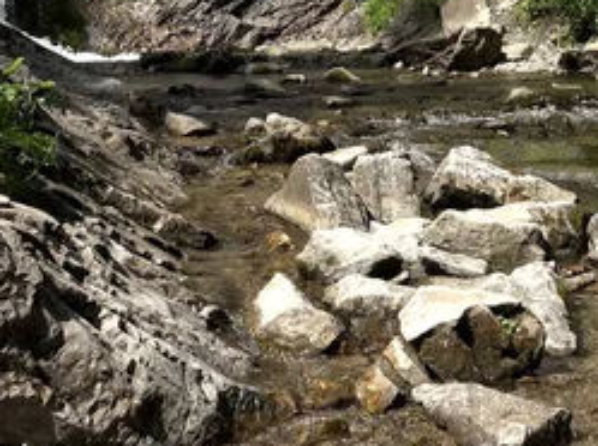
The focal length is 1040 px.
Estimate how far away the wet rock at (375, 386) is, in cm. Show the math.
Endpoints: (363, 373), (395, 404)
True size ~ 17.6 cm
Apparent size = sqrt((395 - 363)**2 + (404 - 373)**2) = 45 px
Depth = focal length * true size / apparent size = 1040 * 17.6 / 45 = 406.8 cm
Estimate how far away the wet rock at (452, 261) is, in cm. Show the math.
Endpoints: (417, 254), (488, 273)
True size ~ 39.0 cm
Apparent size = sqrt((488 - 417)**2 + (273 - 254)**2) = 73 px
Depth = focal length * true size / apparent size = 1040 * 39.0 / 73 = 555.6 cm
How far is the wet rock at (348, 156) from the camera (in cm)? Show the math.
Endpoints: (330, 162), (368, 147)
True size ~ 31.8 cm
Apparent size = sqrt((368 - 330)**2 + (162 - 147)**2) = 41 px
Depth = focal length * true size / apparent size = 1040 * 31.8 / 41 = 806.6 cm
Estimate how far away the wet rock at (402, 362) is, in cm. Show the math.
Endpoints: (390, 340), (431, 382)
True size ~ 24.4 cm
Apparent size = sqrt((431 - 390)**2 + (382 - 340)**2) = 59 px
Depth = focal length * true size / apparent size = 1040 * 24.4 / 59 = 430.1 cm
